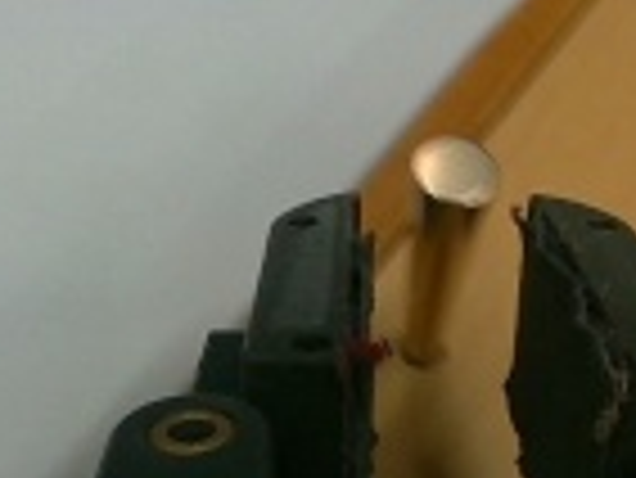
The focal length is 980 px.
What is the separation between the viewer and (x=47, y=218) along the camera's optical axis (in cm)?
16.5

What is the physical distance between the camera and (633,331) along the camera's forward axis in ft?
0.247

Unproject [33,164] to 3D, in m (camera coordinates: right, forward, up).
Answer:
(-0.049, 0.170, 0.013)

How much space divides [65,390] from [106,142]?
1.82 inches

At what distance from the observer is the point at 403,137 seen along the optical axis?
17.3cm

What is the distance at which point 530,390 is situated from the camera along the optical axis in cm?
9.4

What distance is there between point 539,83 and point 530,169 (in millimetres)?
16

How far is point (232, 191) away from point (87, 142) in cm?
2.8

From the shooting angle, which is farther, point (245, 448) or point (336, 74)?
point (336, 74)

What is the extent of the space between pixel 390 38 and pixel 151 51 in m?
0.045

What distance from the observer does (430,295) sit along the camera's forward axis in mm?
96

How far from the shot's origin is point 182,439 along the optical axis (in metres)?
0.072

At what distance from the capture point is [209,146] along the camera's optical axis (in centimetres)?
17.2

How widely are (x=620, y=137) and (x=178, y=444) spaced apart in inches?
3.84

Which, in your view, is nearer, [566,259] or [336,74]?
[566,259]

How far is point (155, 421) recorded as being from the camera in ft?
0.241

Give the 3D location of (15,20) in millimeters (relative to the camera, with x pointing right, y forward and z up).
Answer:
(-57, 187, 41)

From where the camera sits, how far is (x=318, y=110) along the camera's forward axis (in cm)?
17.6

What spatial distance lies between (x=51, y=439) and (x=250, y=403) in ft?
0.257

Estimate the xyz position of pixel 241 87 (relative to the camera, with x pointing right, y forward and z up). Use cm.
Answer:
(-1.4, 17.9, 2.7)
